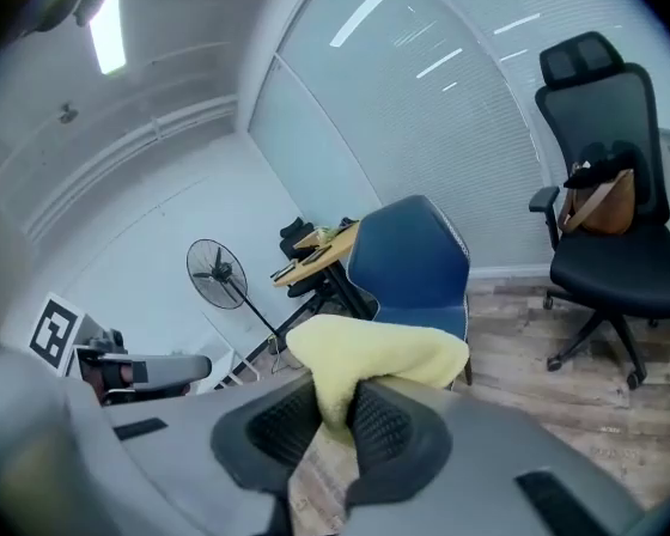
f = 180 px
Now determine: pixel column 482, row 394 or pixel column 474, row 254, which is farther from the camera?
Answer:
Pixel column 474, row 254.
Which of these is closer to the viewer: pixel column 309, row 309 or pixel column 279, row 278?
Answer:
Pixel column 279, row 278.
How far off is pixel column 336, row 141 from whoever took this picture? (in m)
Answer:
1.3 m.
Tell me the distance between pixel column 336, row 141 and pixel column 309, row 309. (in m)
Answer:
1.9 m.
